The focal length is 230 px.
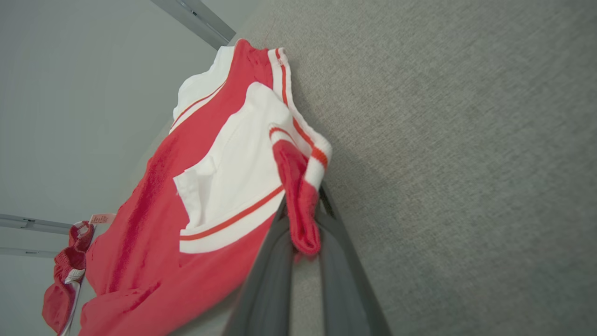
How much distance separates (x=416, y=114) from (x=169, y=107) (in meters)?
0.74

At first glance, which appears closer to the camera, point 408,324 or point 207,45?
point 408,324

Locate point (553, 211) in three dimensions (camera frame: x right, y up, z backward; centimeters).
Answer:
(9.6, -1.6, -8.2)

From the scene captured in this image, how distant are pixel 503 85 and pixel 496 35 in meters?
0.03

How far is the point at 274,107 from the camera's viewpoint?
0.518 feet

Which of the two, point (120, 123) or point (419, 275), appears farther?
point (120, 123)

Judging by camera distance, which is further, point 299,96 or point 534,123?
point 299,96

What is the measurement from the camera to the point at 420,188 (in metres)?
0.11

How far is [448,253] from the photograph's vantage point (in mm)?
99

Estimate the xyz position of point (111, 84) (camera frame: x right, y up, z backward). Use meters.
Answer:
(-0.495, 0.220, -0.591)

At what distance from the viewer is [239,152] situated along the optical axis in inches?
6.97

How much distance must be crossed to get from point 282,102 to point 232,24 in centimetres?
58.7

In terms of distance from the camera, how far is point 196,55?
62.0cm

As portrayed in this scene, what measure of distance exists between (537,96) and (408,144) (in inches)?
2.15

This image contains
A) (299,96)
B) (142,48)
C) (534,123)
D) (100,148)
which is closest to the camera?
(534,123)

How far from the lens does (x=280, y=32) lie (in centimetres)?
23.3

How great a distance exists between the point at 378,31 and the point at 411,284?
153mm

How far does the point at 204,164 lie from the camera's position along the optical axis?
203 mm

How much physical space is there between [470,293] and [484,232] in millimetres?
26

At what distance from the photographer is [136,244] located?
258 mm

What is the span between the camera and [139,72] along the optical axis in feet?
1.96

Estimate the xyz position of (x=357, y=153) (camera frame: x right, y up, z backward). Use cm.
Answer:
(3.5, 0.8, -13.6)

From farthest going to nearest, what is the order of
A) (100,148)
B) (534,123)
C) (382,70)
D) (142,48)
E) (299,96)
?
(100,148)
(142,48)
(299,96)
(382,70)
(534,123)
